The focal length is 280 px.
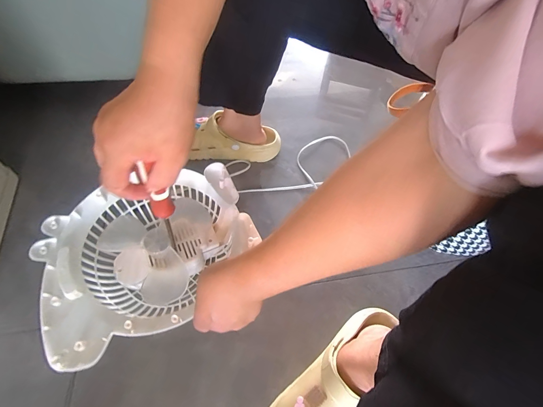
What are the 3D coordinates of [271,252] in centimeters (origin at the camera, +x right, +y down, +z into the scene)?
(0.0, 4.1, 23.8)

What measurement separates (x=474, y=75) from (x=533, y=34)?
0.020 m

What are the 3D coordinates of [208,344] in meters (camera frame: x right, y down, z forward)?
(-0.090, 0.203, 0.403)

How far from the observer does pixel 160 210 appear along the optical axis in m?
0.316

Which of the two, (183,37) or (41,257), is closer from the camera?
(183,37)

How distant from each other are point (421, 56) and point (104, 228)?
1.474 feet

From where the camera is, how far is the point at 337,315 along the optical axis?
1.419 ft

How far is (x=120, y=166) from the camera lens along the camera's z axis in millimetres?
227

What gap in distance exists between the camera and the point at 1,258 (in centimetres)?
46.8

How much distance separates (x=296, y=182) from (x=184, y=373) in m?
0.386

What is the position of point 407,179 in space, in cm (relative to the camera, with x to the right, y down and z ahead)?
(7.9, -1.4, 16.3)

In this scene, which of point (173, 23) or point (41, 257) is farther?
point (41, 257)

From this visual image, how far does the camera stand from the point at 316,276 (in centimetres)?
23.2

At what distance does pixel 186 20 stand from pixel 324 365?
377 millimetres

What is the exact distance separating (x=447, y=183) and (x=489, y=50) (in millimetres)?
65

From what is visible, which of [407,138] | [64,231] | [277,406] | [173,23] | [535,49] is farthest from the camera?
[64,231]

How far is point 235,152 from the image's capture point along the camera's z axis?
600 mm

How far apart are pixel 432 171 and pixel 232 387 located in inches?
14.73

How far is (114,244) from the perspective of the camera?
1.350ft

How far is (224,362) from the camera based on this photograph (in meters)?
0.392

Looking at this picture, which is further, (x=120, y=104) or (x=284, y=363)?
(x=284, y=363)

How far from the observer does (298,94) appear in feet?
2.759

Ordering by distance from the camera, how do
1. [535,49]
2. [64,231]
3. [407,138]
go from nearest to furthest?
1. [535,49]
2. [407,138]
3. [64,231]
